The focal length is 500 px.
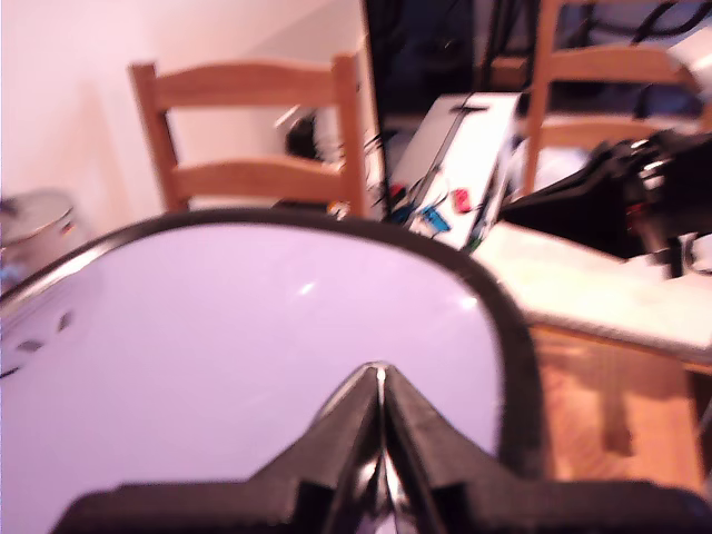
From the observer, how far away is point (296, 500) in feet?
0.182

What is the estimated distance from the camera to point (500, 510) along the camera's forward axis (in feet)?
0.174

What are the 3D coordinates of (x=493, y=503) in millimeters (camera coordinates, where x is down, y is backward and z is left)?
(25, -54, -14)

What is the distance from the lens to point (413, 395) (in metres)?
0.111

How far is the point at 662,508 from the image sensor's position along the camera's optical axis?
5.2 centimetres

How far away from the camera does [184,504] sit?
56 millimetres

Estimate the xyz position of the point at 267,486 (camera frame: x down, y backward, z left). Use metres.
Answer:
(0.025, -0.058, 0.011)

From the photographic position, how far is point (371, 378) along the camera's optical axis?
0.396ft

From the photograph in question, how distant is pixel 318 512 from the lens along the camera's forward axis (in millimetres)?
66

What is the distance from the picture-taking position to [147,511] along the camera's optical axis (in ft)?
0.180

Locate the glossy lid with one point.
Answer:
[246, 356]
